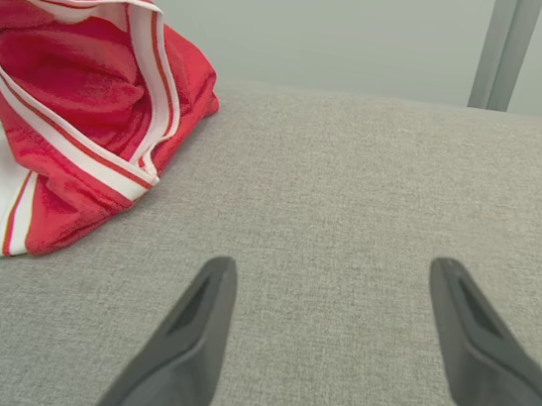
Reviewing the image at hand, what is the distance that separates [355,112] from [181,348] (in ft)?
1.24

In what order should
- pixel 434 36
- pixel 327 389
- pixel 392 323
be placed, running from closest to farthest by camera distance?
1. pixel 327 389
2. pixel 392 323
3. pixel 434 36

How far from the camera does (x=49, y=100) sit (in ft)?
0.95

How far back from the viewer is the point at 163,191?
1.002ft

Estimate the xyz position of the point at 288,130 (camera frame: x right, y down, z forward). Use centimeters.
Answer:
(1.5, -5.7, 38.5)

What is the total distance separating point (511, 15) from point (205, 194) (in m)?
0.64

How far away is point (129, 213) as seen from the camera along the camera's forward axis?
28.7 cm

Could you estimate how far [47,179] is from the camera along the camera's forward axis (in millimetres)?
267

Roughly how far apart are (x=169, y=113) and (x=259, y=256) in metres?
0.14

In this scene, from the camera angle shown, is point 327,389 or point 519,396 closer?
point 519,396

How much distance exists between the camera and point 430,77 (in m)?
0.78

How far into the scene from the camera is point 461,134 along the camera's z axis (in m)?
0.40

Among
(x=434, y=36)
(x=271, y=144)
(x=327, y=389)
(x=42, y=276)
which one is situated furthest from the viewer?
(x=434, y=36)

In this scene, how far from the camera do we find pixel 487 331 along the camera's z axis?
78mm

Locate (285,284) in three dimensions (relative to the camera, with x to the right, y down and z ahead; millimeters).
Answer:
(8, 41, 241)

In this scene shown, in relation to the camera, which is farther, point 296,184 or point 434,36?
point 434,36

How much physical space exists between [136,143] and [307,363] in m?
0.20

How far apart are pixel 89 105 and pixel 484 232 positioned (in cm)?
25.0

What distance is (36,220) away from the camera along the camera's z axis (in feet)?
0.85

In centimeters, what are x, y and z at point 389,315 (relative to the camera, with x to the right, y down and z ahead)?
(5.7, 5.4, 22.5)

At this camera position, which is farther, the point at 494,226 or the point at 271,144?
the point at 271,144

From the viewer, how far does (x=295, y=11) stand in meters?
0.77

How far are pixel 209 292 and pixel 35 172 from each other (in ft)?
0.74
